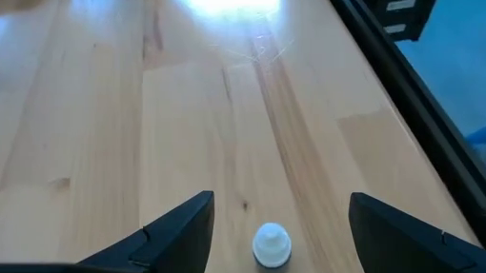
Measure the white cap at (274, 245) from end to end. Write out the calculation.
Actual size ≈ 1.7 cm
Edge pixels: (253, 245), (291, 245)
Size in the image = 291 - 253 = 38 px
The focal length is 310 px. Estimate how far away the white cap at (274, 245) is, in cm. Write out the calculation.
Distance from the camera = focal length × actual size / size in the image = 310 × 1.7 / 38 = 13.9 cm
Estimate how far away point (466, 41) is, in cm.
150.6
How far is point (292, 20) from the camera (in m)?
0.298
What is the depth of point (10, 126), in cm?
23.5
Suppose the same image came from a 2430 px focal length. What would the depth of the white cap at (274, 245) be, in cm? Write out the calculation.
Distance from the camera = focal length × actual size / size in the image = 2430 × 1.7 / 38 = 108.7 cm
